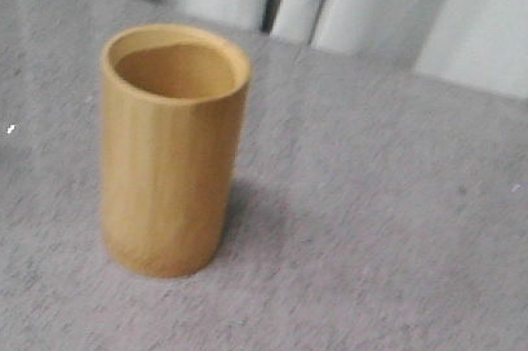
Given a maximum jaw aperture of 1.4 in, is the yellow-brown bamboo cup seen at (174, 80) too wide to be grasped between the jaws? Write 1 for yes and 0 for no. 1
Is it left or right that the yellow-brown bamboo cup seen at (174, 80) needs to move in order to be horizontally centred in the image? right
